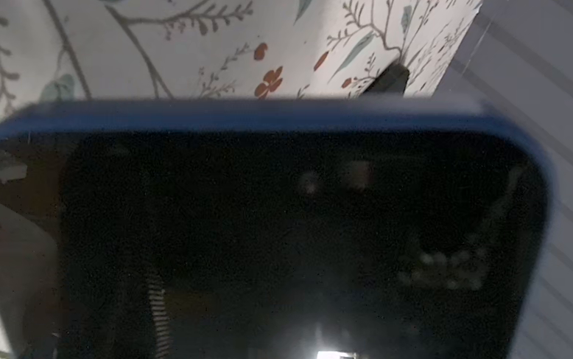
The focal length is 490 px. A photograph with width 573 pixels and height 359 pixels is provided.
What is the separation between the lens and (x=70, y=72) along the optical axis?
0.383ft

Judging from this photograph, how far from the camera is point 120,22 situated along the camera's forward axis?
12.0 cm

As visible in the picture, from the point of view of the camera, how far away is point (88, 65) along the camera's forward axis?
120mm

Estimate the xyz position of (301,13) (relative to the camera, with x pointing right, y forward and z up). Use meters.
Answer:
(0.005, 0.187, 0.056)

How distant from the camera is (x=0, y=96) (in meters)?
0.10

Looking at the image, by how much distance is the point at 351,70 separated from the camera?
0.878 feet

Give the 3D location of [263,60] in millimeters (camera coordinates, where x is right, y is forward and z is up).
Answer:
(-9, 188, 41)

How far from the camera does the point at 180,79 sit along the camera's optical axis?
0.503 feet

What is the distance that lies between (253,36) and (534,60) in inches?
14.24

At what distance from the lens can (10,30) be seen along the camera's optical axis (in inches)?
3.85

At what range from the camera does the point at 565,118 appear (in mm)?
459

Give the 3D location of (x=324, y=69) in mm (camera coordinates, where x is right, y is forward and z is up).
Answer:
(17, 239, 48)

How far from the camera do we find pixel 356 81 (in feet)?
0.94
